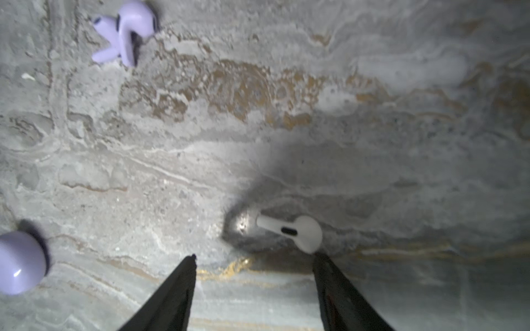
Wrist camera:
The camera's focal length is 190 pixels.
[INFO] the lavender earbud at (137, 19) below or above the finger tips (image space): above
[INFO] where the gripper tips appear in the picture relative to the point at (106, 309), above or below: above
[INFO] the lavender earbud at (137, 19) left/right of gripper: left
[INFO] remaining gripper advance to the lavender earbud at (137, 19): 55 millimetres
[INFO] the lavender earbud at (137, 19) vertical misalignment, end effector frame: 106 millimetres up
